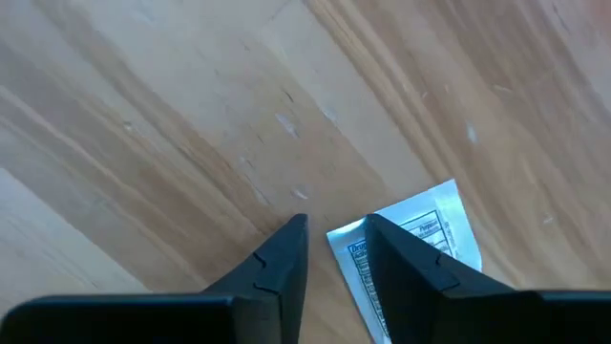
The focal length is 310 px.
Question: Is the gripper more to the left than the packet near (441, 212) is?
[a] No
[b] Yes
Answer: b

